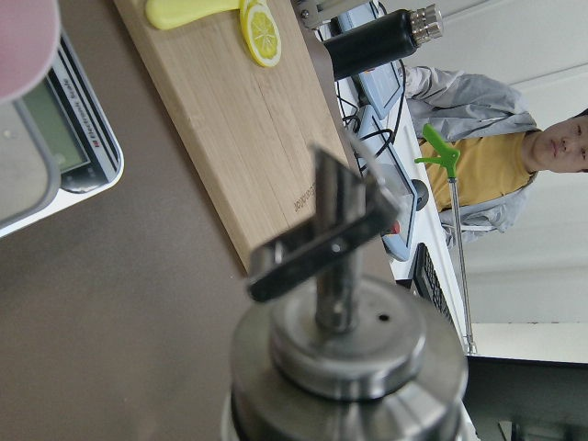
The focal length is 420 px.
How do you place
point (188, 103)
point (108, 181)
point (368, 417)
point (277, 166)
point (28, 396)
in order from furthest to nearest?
point (277, 166) → point (188, 103) → point (108, 181) → point (28, 396) → point (368, 417)

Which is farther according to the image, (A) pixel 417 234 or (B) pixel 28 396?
(A) pixel 417 234

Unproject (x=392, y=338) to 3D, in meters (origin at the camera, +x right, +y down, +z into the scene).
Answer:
(0.035, 0.042, 0.150)

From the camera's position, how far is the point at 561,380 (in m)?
0.66

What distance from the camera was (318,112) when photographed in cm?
49.9

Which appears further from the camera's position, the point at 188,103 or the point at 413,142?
the point at 413,142

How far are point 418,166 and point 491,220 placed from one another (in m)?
0.50

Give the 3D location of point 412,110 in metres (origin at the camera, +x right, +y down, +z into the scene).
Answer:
(0.414, -0.385, 1.506)

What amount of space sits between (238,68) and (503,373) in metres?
0.65

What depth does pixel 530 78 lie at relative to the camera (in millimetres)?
2073

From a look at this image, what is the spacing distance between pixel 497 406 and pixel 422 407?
77.2cm

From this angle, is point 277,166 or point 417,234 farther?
point 417,234

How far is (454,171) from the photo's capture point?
3.806 feet

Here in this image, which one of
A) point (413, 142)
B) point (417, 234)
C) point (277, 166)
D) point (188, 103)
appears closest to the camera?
point (188, 103)

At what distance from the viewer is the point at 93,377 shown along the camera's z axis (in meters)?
0.25

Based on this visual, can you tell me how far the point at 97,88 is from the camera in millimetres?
282

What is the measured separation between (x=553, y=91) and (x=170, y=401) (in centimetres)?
233.0

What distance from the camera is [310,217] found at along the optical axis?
149mm

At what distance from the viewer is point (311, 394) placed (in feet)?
0.47

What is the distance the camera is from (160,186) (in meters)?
0.31

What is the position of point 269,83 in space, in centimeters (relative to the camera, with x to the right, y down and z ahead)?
(-2.5, -13.5, 42.2)

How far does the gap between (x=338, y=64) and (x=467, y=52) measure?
1749 millimetres

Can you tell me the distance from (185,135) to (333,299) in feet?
0.75
